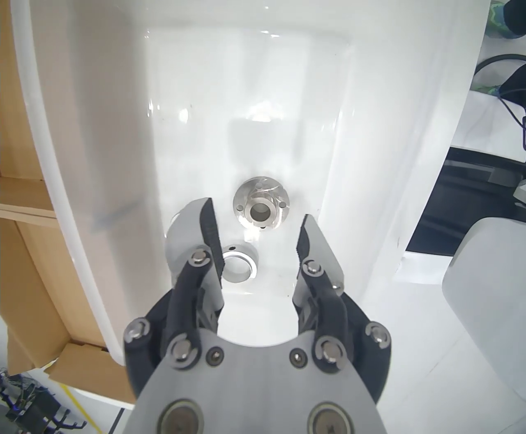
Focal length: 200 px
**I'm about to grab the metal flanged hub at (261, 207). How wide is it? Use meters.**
0.055 meters, roughly.

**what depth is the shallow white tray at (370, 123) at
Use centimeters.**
Estimated at 16.7 centimeters.

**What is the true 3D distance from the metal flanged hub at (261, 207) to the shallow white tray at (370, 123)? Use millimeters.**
~120 millimeters

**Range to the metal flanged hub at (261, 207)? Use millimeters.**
That's 187 millimeters.

